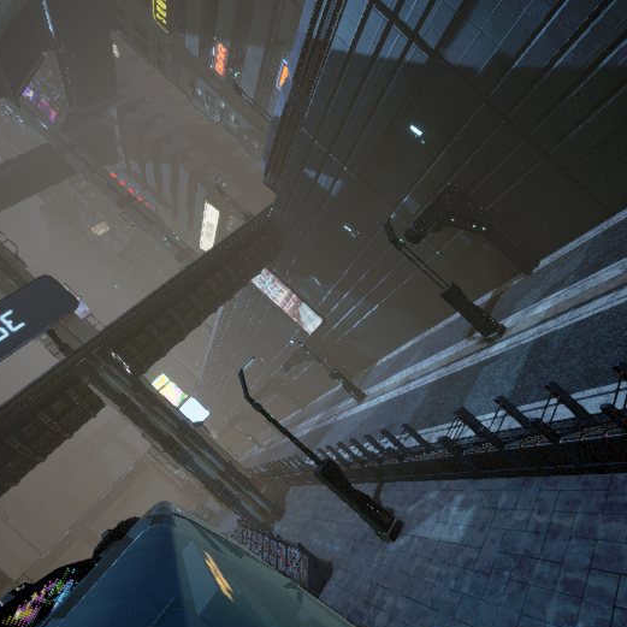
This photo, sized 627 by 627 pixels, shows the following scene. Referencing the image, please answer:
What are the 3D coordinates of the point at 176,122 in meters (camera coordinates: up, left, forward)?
(24.46, 17.54, 50.58)

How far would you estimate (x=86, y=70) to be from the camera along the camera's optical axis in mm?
38538

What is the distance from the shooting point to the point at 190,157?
163 ft

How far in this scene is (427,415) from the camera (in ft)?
43.5

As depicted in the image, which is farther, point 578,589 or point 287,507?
point 287,507

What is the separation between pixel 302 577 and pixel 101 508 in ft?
209

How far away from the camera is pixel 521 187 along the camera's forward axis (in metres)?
14.3

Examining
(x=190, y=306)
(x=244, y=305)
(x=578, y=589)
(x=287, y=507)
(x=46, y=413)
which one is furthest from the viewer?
(x=244, y=305)

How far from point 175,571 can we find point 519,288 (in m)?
15.3

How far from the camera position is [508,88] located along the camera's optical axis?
12685 millimetres

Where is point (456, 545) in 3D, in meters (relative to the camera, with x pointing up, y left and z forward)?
(-4.59, -2.83, 7.40)

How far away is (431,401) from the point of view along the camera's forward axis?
550 inches

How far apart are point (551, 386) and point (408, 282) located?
572 inches

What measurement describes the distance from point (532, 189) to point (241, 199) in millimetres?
40779

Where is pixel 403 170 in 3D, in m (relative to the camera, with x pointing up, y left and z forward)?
(6.25, -3.97, 17.04)

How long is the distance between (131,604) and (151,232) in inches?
1740

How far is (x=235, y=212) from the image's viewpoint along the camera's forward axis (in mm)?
49754

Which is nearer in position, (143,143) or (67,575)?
(67,575)

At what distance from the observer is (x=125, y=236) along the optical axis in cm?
7336

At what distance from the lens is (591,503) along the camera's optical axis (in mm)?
5755

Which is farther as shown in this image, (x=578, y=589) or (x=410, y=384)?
(x=410, y=384)

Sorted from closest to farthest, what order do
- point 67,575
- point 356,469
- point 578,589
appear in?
point 67,575 → point 578,589 → point 356,469

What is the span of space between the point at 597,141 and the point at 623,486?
36.6 ft
